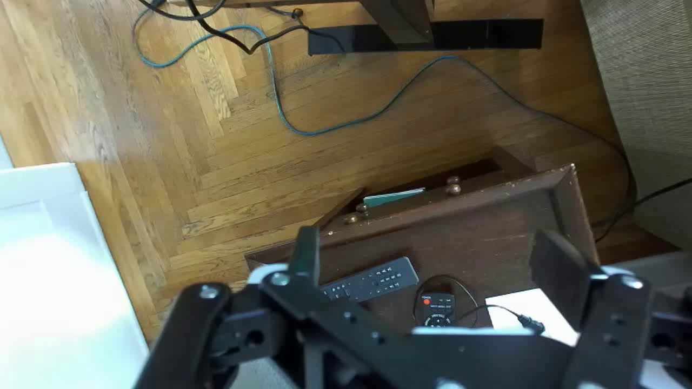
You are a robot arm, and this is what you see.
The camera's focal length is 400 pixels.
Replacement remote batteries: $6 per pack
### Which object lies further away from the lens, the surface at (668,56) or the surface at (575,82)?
the surface at (575,82)

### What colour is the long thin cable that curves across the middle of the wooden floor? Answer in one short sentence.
The cable is a bluish teal colour.

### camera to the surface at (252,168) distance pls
roughly 140.7 cm

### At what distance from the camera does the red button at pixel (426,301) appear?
roughly 59.5 cm

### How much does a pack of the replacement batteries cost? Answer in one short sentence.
A pack costs $6.

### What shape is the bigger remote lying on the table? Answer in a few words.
A long, narrow rectangle

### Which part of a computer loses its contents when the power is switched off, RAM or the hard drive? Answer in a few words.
The RAM

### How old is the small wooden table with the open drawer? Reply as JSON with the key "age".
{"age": "can't tell from the photo"}

